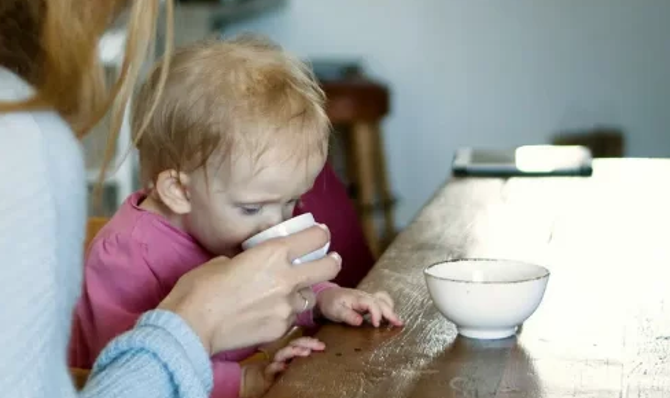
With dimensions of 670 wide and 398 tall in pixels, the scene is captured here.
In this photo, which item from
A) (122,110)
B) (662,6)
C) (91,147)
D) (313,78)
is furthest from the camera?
(662,6)

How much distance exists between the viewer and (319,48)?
541 cm

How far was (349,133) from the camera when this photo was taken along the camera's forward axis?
4.92 m

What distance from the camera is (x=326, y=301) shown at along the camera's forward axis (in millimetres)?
1439

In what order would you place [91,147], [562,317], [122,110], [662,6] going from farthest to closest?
[662,6] > [91,147] > [562,317] > [122,110]

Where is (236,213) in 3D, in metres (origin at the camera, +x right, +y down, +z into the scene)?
(-0.12, 0.02, 1.60)

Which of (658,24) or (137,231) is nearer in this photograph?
(137,231)

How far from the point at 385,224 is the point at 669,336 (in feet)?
12.6

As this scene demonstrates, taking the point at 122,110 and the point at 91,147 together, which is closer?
the point at 122,110

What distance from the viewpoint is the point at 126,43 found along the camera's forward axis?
1.05m

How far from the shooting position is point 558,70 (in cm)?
526

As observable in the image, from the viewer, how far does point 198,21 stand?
168 inches

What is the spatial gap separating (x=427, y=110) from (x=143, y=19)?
434 centimetres

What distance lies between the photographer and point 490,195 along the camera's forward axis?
7.37 ft

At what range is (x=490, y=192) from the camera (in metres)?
2.27

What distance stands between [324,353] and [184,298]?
0.49ft

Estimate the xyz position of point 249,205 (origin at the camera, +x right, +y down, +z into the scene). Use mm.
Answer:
(-103, 7, 1586)

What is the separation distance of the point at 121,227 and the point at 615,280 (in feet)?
2.00

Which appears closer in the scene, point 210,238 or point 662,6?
point 210,238

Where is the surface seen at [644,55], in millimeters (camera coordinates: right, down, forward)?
(1208, -560, 5210)

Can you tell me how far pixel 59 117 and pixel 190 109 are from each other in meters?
0.59

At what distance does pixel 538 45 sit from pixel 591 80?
0.24m

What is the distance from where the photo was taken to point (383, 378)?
47.1 inches
